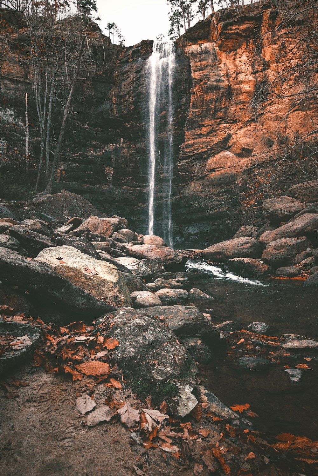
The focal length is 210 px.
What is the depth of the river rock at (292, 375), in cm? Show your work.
Opposite edges: (284, 371), (302, 371)
Real size ≈ 26.1 cm
Size in pixels = 302 - 284 = 18 px
Distance = focal length * real size / size in pixels = 210 * 26.1 / 18 = 304.5 cm
